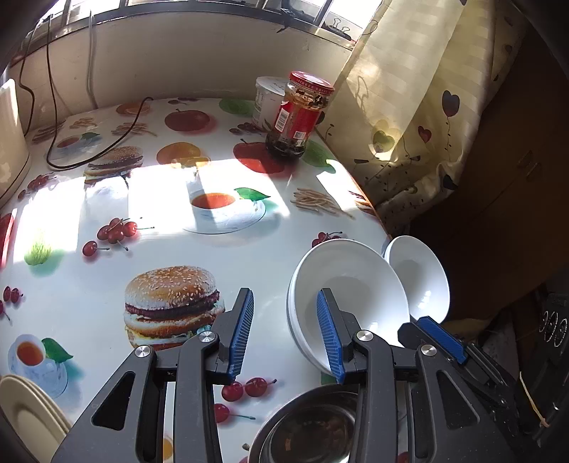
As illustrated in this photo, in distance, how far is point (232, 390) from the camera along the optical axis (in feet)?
0.474

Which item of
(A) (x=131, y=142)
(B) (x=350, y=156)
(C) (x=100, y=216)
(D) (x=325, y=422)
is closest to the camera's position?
(D) (x=325, y=422)

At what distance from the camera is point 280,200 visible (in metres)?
0.273

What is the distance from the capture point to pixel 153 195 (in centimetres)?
21.5

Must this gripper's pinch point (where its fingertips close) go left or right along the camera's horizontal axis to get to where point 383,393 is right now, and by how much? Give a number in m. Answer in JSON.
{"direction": "right", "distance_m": 0.030}

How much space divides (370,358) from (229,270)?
0.530ft

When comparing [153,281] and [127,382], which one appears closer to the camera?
[127,382]

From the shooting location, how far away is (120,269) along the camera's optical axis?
162mm

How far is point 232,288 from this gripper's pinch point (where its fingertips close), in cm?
7.9

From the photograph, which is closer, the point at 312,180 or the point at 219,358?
the point at 219,358

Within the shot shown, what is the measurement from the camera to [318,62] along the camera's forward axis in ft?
1.272

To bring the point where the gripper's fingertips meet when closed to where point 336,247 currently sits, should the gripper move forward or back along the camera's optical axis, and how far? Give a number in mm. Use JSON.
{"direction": "forward", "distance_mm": 29}

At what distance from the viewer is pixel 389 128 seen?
371 mm

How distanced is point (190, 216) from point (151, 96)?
337 mm

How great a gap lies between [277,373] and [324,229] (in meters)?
0.177

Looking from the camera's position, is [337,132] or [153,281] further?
[337,132]

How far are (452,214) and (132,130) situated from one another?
1026mm

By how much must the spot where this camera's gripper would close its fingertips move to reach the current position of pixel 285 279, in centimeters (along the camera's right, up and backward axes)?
(0.3, -0.6, -8.7)

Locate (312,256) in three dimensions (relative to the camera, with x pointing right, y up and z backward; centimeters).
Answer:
(2.1, -1.2, -14.9)

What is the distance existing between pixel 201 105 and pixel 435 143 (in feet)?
1.869

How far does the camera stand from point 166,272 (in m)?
0.179

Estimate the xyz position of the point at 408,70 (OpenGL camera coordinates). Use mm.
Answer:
(244, 326, -274)

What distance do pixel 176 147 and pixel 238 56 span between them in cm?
25.8

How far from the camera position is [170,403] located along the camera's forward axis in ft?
0.403

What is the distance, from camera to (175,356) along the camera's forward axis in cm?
6.7

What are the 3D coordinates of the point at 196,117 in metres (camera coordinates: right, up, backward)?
(-0.153, 0.215, -0.323)

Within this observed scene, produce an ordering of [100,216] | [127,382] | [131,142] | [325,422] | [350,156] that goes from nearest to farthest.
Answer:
[127,382] < [325,422] < [100,216] < [131,142] < [350,156]
